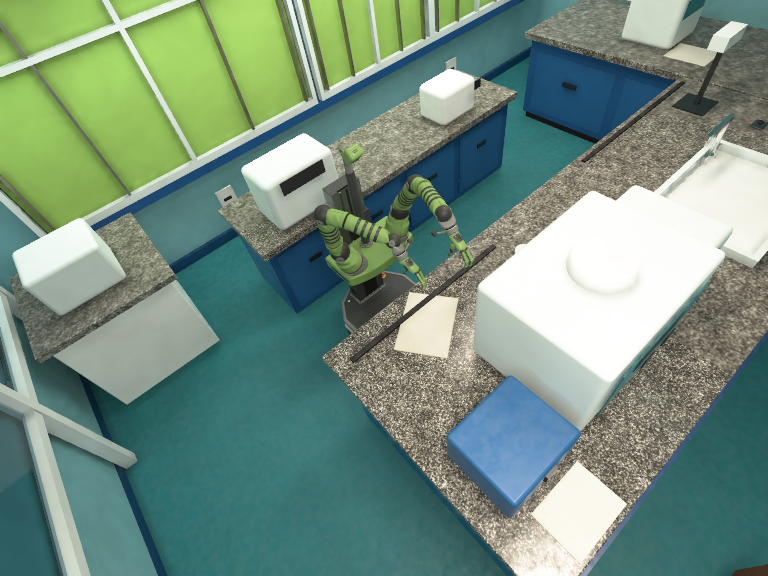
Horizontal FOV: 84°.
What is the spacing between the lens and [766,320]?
6.715 feet

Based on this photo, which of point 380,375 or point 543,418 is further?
point 380,375

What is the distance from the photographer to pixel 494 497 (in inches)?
64.32

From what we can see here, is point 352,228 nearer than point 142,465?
Yes

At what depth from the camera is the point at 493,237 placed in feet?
8.549

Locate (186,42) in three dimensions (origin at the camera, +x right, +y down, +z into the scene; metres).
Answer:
(-1.428, -1.775, 3.077)

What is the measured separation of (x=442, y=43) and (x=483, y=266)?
3267mm

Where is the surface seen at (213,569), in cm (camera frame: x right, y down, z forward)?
(-100.5, 166.0, 250.8)

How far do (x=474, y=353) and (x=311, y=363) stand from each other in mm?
1544

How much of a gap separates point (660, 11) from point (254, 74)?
3.413 metres

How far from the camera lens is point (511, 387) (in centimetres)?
176.9

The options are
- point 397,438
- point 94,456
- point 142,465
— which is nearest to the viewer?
point 397,438

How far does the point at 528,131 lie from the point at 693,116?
1848 millimetres

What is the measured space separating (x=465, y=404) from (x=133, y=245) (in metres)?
2.538

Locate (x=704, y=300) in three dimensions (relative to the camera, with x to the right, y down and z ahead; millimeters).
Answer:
(1624, 63, 2156)

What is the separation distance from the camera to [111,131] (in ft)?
10.103

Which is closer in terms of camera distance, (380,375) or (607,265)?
(607,265)

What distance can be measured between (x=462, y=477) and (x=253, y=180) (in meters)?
2.136

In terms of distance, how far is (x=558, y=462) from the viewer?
164.4 centimetres

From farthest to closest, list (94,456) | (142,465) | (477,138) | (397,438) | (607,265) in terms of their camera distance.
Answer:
(477,138) → (142,465) → (94,456) → (397,438) → (607,265)

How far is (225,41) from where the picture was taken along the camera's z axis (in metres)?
3.239

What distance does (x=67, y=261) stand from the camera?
2.520 meters

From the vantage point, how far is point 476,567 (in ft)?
7.704
